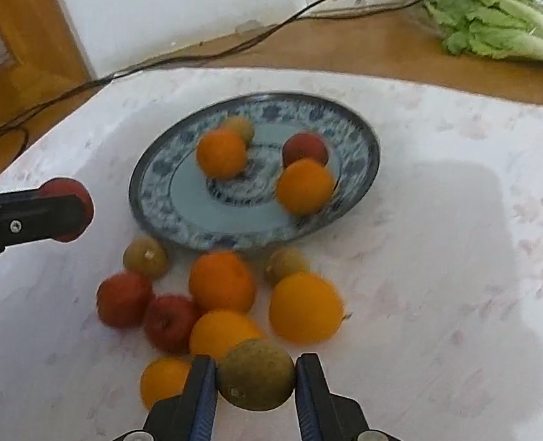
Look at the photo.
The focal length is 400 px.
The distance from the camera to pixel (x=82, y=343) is 21.1 cm.
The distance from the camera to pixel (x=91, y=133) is 38.7 cm.
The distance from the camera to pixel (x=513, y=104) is 31.3 cm.
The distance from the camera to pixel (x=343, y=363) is 18.1 cm.
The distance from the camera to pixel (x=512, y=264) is 20.0 cm.
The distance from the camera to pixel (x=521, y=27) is 36.0 cm.
